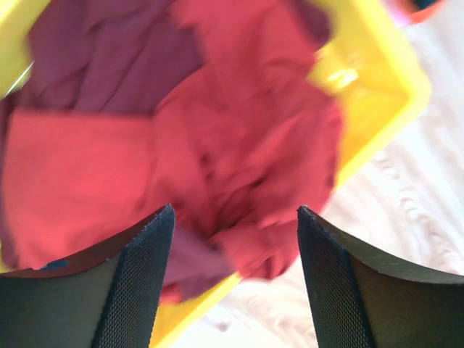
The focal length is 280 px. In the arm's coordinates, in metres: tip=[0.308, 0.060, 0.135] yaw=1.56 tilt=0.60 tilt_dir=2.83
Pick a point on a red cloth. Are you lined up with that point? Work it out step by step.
Red cloth: pixel (239, 145)
Spot straight below the gripper: (217, 178)
Error right in the picture ≈ 0.017 m
Error up in the picture ≈ 0.024 m
Picture right, in the arm's axes = (cos(yaw), sin(yaw)) = (cos(1.56), sin(1.56)) = (0.011, 1.000)
Picture up, in the arm's axes = (-sin(yaw), cos(yaw)) = (-1.000, 0.011)
Move = error right * picture right + error up * picture up = 0.017 * (0.011, 1.000) + 0.024 * (-1.000, 0.011) = (-0.024, 0.017) m
Goal = tip + move = (0.308, 0.060) + (-0.024, 0.017) = (0.284, 0.077) m
Length of the move = sqrt((-0.024)^2 + 0.017^2) = 0.029 m
Lined up (within 0.02 m)? 0.029 >= 0.02, so no
